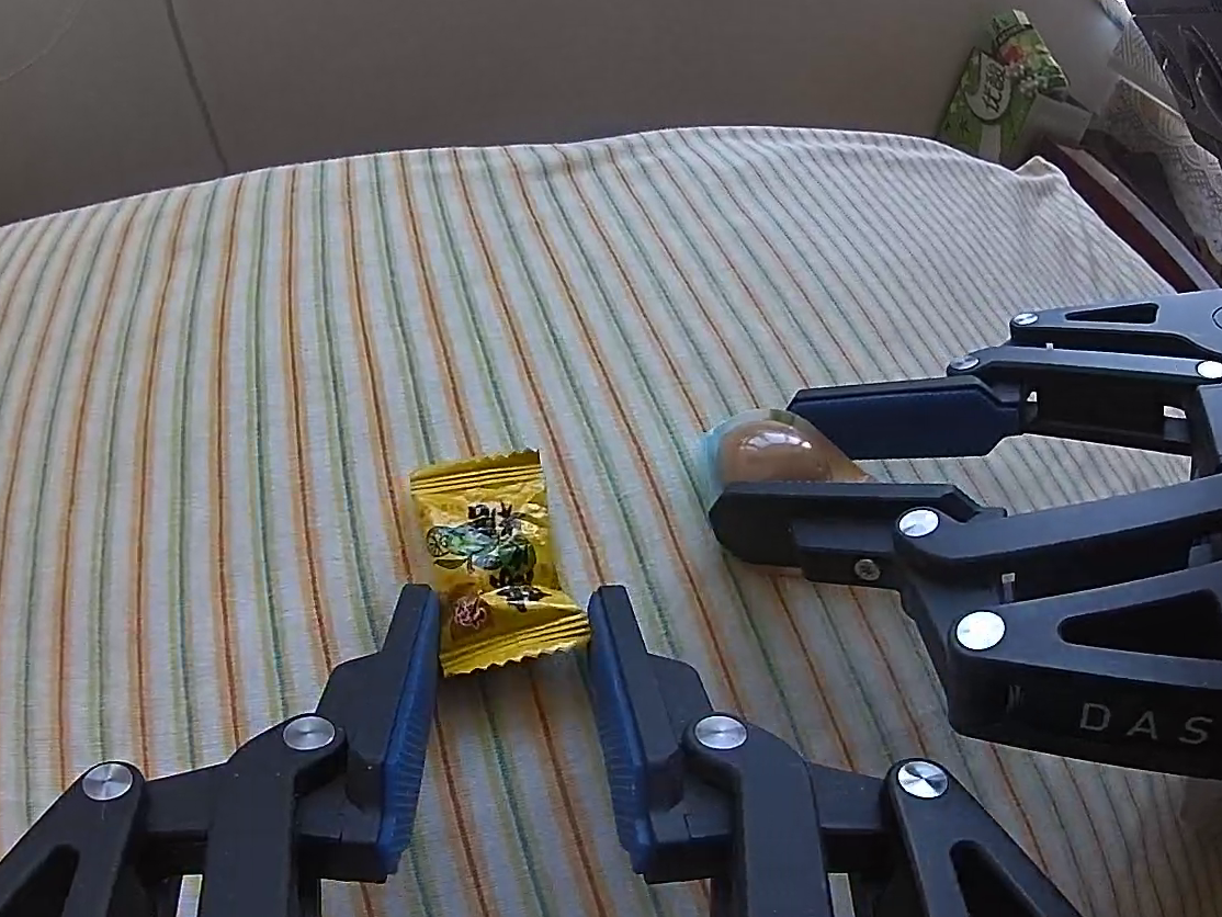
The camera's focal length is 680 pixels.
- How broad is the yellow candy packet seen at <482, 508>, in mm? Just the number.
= 23
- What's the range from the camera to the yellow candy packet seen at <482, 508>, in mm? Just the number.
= 132
